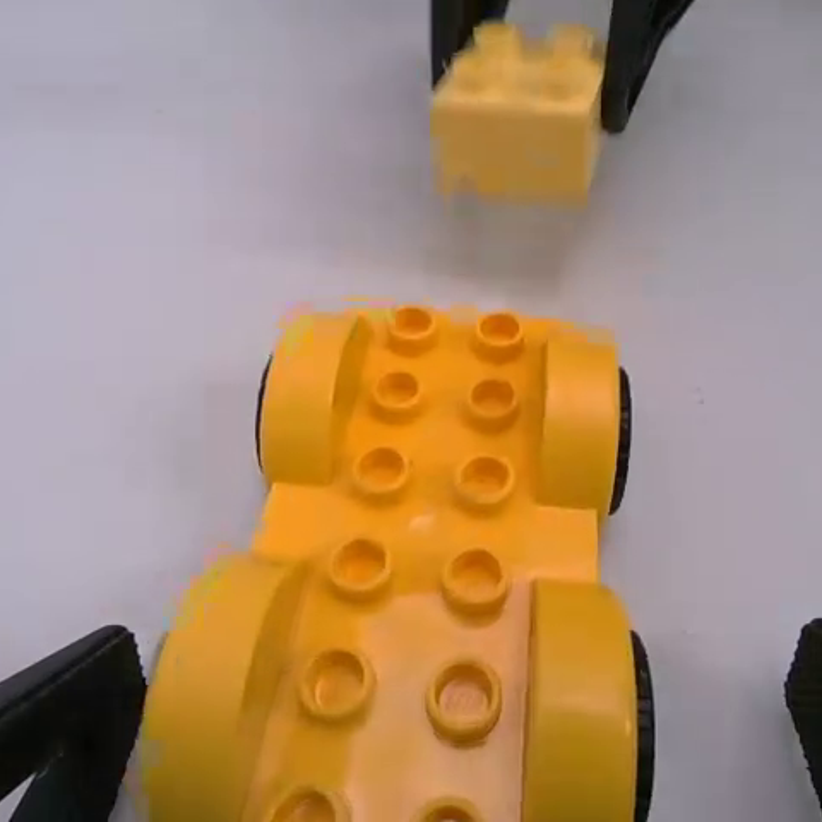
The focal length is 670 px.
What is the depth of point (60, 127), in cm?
20.8
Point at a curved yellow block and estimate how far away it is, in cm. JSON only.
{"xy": [581, 702], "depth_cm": 7.7}
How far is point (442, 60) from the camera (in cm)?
14.1
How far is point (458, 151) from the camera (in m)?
0.13
